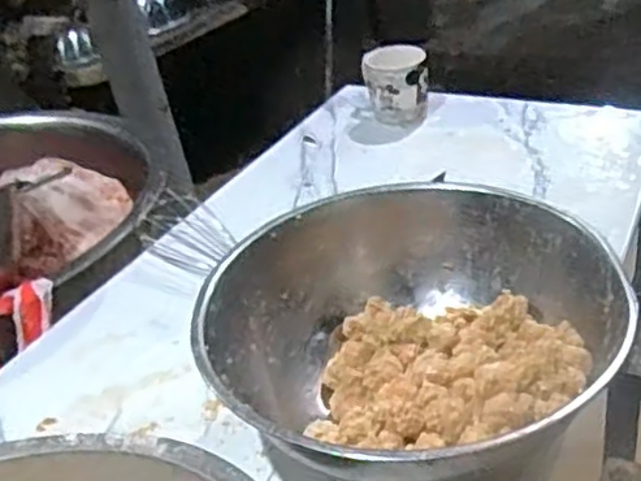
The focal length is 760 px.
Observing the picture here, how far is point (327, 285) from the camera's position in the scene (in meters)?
0.701

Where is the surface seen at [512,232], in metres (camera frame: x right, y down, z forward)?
(0.174, -0.008, 0.677)

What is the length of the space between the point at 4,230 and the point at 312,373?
45.8cm

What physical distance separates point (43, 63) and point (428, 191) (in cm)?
191.5

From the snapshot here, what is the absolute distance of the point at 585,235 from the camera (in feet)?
1.956

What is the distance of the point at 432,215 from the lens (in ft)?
2.283

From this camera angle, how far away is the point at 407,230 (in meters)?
0.701

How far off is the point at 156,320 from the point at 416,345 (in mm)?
320

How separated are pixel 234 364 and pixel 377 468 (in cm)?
15.6

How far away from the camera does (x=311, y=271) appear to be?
69.2cm

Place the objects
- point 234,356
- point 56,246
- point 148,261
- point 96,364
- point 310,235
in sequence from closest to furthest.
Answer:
point 234,356 → point 310,235 → point 96,364 → point 148,261 → point 56,246

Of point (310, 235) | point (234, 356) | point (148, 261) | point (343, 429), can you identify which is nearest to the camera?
point (343, 429)

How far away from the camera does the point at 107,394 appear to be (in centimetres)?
71.1

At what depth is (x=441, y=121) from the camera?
3.689ft

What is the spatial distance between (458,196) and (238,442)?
11.27 inches

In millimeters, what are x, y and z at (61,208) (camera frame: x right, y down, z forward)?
(-333, -38, 1081)

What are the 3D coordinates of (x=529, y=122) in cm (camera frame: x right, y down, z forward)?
(30.1, -17.0, 108.3)

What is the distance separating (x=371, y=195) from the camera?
27.15 inches

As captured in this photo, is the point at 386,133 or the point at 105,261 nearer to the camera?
the point at 105,261

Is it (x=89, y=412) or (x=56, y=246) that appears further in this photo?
(x=56, y=246)

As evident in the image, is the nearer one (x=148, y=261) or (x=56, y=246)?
(x=148, y=261)

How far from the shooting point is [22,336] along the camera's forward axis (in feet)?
2.708

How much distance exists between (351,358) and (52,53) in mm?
1908
